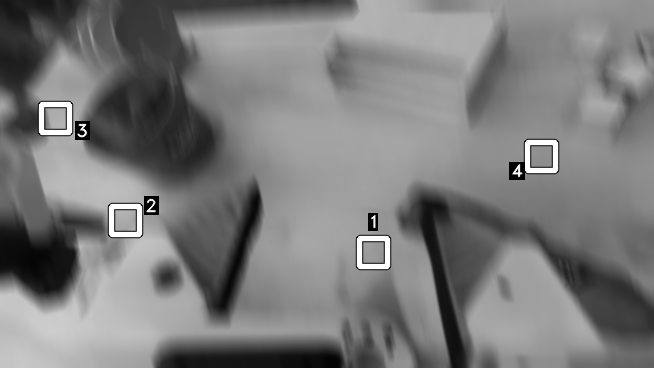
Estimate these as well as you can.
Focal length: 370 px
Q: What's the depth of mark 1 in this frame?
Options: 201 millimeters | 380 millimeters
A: 380 millimeters
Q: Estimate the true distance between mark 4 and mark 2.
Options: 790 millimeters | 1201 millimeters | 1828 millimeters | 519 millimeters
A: 519 millimeters
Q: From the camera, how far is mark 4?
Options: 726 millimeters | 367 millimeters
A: 367 millimeters
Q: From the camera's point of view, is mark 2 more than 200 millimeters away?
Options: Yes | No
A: Yes
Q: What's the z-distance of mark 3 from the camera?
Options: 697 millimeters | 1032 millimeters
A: 697 millimeters
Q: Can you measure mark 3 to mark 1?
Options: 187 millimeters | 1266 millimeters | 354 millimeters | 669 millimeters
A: 669 millimeters
